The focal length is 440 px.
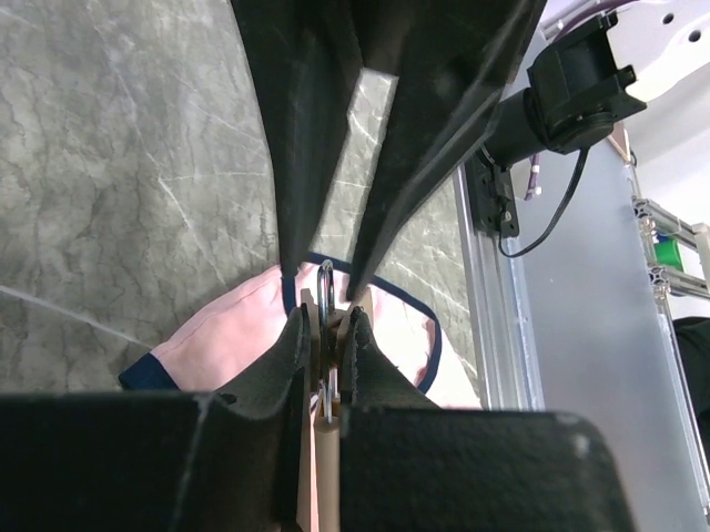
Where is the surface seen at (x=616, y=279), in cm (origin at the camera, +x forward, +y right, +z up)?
(62.4, 38.1, -1.6)

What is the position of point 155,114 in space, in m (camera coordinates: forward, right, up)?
(0.244, -0.112, 0.087)

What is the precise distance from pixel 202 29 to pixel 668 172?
1.275 m

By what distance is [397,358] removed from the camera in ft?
1.027

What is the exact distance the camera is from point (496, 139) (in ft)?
1.383

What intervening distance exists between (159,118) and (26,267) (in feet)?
0.351

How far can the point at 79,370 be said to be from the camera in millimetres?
193

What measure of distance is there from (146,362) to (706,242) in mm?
1085

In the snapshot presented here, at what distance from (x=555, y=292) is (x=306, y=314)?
43.5cm

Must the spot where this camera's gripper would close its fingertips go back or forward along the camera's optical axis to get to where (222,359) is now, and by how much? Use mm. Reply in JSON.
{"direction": "forward", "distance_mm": 80}

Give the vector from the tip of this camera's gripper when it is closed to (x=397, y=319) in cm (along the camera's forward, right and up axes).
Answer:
(17.3, 3.9, -2.0)

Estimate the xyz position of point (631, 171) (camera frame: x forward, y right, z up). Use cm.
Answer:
(80.4, 52.1, 18.3)

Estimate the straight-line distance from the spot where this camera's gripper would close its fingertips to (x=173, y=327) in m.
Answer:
0.115

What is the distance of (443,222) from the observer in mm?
391

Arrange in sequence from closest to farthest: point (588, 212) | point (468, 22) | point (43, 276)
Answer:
point (468, 22) → point (43, 276) → point (588, 212)

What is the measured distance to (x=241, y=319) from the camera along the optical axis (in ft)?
0.758

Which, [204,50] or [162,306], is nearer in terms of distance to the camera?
[162,306]

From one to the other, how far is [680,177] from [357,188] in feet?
3.859

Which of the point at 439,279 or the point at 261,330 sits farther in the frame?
the point at 439,279

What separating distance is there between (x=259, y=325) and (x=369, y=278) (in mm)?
123

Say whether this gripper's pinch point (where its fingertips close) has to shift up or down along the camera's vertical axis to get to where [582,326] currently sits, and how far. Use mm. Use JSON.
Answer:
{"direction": "down", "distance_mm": 52}

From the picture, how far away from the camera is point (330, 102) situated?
0.426 ft

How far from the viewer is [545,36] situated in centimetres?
67.0

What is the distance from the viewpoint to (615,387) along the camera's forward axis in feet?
1.766

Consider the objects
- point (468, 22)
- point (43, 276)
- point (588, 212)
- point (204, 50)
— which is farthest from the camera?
point (588, 212)

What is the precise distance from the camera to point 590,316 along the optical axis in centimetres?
54.0

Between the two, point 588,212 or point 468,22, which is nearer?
point 468,22
